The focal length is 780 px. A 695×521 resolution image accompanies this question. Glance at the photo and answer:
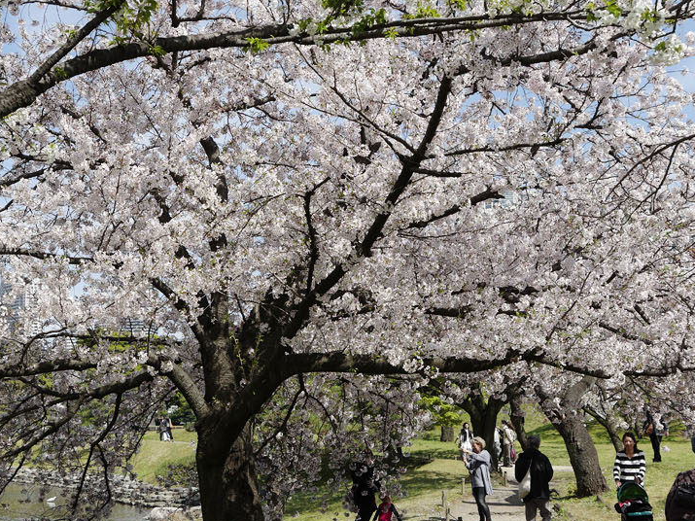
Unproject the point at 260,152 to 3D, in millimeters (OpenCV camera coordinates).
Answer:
(-1389, -1726, 12277)

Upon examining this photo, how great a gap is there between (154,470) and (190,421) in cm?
1196

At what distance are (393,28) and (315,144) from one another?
12.3 feet

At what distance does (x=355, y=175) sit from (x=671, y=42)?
3.97 m

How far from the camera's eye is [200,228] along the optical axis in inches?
354

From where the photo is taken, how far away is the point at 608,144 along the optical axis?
10.7m

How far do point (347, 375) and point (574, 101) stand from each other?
5225 mm

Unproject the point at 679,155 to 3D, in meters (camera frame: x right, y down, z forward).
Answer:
(4.66, -1.51, 11.63)

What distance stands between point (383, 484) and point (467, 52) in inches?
489

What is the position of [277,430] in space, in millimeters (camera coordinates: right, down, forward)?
(-1166, 2761, 12766)

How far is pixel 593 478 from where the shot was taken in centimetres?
2118

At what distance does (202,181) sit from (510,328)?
4.01m

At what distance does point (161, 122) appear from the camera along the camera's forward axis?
34.9ft

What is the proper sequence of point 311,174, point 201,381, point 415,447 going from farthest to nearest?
point 415,447 > point 201,381 > point 311,174

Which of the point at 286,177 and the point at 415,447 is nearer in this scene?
the point at 286,177

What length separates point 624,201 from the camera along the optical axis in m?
10.2

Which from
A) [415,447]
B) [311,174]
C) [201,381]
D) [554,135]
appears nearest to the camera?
[311,174]

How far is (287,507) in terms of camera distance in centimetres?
2499

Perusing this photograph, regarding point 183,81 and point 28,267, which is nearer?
point 28,267

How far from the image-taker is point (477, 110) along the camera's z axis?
11.3m

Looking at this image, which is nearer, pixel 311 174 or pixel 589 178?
pixel 311 174

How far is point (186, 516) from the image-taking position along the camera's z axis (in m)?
26.9

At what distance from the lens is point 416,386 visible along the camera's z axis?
36.7 ft
